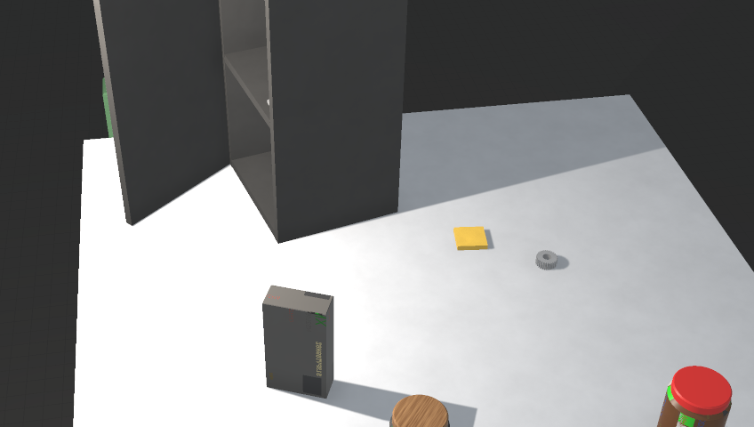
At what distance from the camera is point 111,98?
1659 mm

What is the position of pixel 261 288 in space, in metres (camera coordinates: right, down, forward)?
(-0.179, 0.117, 1.698)

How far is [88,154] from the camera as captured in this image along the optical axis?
77.61 inches

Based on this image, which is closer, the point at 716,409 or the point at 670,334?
the point at 716,409

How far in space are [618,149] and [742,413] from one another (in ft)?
2.115

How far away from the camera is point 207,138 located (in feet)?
6.150

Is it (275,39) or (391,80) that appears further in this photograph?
(391,80)

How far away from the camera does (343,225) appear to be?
1.824 metres

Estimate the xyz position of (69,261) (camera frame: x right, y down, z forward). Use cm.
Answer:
(-85.9, 13.6, 305.2)

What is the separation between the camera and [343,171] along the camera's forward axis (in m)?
1.755

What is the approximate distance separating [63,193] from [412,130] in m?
1.605

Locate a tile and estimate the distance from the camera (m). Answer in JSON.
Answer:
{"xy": [470, 237], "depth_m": 1.796}

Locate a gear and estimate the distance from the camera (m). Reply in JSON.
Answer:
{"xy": [546, 260], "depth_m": 1.748}

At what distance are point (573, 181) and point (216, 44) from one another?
668 mm

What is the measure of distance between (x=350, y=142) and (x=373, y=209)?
153mm

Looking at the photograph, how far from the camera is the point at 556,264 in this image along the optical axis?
1.753 meters

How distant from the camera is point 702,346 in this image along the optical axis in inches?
63.86

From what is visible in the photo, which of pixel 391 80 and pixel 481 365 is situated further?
pixel 391 80

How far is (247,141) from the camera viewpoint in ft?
6.344
